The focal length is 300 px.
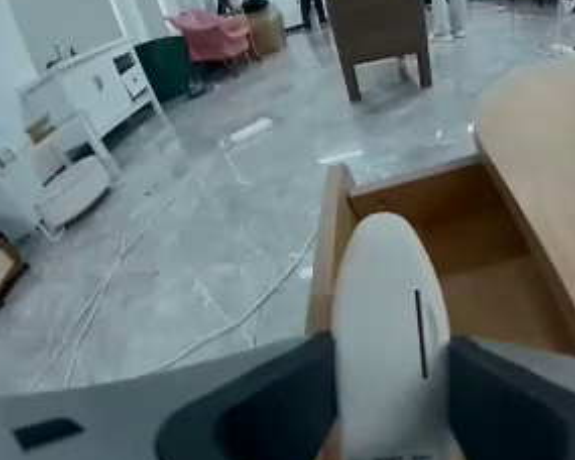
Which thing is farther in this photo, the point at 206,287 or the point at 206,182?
the point at 206,182

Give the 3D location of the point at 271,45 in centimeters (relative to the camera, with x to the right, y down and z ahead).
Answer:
(-34.4, -249.0, 378.5)

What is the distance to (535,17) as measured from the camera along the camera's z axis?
2.03 meters

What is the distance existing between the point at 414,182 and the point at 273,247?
676 millimetres

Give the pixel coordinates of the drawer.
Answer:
[456,237]

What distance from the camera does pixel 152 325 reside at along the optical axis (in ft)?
2.83

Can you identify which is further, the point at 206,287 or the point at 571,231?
the point at 206,287

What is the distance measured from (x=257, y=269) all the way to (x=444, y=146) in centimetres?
77.2

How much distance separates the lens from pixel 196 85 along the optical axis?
9.676ft

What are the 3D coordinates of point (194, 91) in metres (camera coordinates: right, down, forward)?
(-0.995, -1.349, 2.958)

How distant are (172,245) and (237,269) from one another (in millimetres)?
340

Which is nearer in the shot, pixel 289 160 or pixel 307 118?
pixel 289 160

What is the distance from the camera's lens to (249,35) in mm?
3283

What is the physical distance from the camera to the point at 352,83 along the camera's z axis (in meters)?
1.48

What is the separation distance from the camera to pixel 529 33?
1.67m

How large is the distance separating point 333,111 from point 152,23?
3947 mm

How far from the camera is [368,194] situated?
0.28 m

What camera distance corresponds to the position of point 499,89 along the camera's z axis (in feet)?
0.79
